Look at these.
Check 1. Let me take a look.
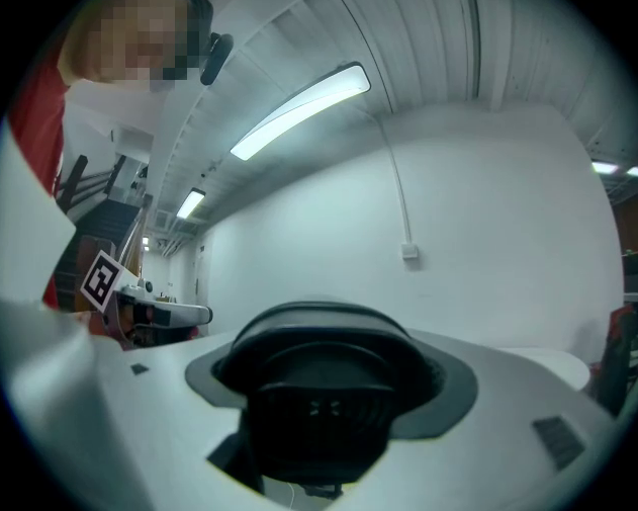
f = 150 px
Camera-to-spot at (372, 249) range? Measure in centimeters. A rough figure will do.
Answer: 98 centimetres
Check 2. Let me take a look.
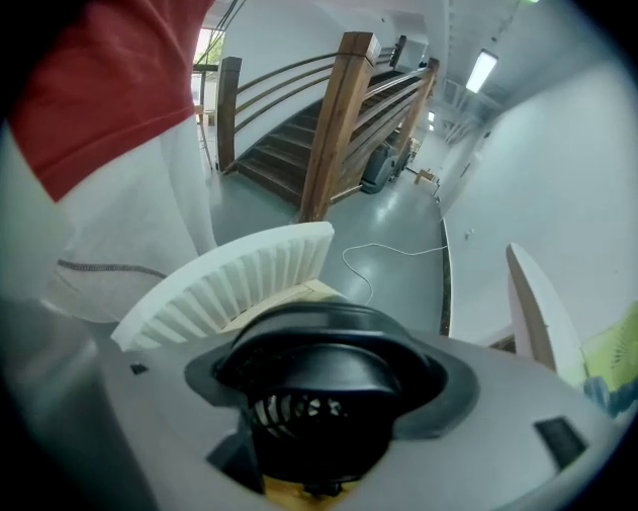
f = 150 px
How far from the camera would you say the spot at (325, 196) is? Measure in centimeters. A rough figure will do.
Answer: 100 centimetres
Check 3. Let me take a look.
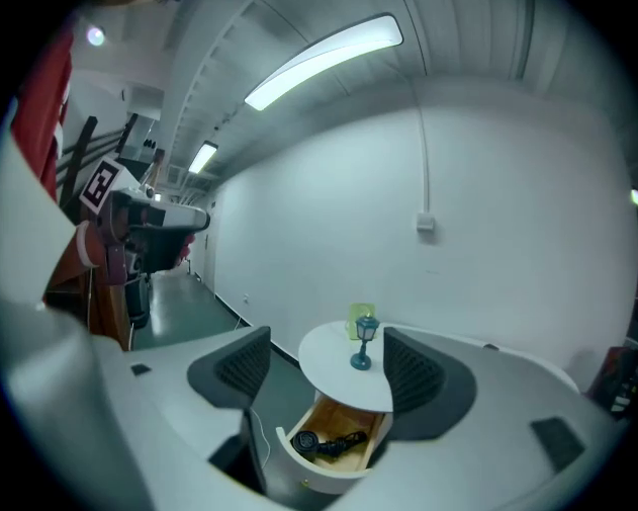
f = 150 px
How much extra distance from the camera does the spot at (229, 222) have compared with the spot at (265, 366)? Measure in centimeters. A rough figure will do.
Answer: 217 centimetres
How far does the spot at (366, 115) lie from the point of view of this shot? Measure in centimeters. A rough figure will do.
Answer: 94 centimetres
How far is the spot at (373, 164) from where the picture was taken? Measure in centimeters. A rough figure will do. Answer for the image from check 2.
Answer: 170 centimetres
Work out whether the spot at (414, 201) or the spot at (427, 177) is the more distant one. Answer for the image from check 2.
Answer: The spot at (427, 177)
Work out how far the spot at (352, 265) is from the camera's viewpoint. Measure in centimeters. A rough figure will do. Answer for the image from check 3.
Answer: 100 centimetres
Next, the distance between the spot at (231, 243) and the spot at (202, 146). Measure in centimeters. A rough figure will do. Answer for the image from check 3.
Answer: 145 centimetres
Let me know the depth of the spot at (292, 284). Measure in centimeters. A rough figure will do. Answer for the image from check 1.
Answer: 132 centimetres
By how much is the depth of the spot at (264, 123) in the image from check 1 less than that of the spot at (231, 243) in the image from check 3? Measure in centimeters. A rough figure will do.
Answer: 128 centimetres
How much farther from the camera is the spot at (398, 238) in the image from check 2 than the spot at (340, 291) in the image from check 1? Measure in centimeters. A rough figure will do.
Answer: 41 centimetres
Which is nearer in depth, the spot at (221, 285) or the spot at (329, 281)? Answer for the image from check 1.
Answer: The spot at (329, 281)
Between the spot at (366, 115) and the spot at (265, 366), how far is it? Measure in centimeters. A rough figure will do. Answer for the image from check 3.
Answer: 154 centimetres
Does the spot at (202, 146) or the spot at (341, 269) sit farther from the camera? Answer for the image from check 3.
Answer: The spot at (202, 146)
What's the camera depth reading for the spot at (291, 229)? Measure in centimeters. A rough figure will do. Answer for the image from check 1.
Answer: 143 centimetres
